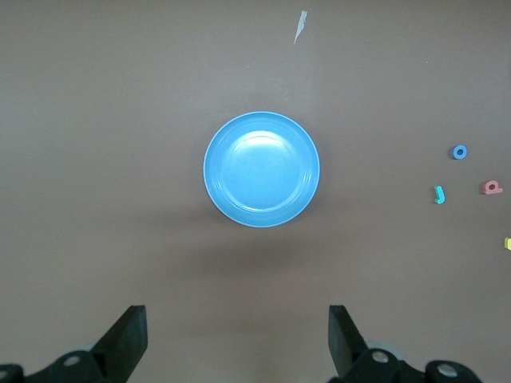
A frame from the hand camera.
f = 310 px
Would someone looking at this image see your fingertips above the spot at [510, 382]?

Yes

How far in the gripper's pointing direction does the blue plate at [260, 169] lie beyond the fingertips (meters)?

0.385 metres

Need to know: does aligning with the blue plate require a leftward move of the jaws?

No

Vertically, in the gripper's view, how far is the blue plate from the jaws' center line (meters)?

Up by 0.073 metres

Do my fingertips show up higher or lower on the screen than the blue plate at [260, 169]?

Lower

